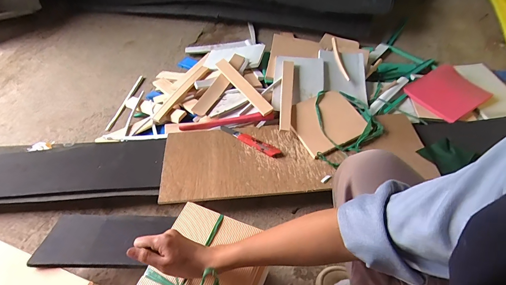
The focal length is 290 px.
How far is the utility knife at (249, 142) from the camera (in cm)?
82.1
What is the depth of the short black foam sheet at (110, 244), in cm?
68.1
